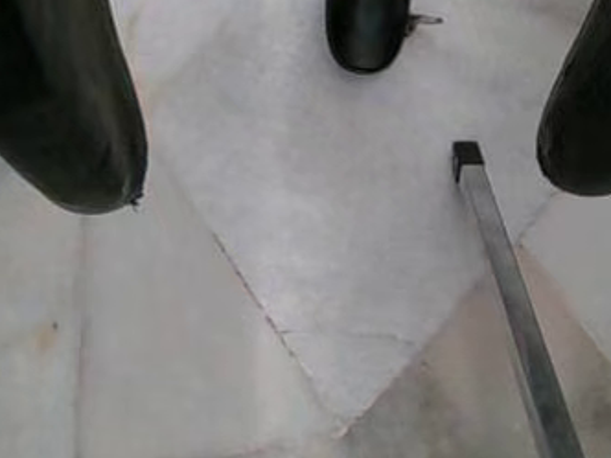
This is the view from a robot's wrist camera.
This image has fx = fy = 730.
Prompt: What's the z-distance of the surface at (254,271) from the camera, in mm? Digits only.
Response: 646

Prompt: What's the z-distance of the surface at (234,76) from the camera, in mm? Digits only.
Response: 633

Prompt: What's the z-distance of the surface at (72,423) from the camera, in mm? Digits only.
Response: 657

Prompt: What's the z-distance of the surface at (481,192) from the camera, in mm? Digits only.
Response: 578

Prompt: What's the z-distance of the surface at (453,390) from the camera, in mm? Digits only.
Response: 654

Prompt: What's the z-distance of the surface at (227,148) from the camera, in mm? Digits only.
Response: 638

